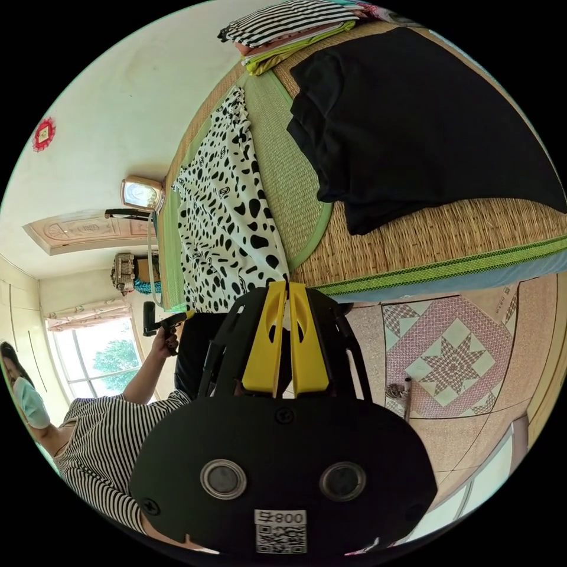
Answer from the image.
(1) Does the shirt @ 225,218 appear deeper in the image than the spot at 185,198? Return a boolean.
Solution: false
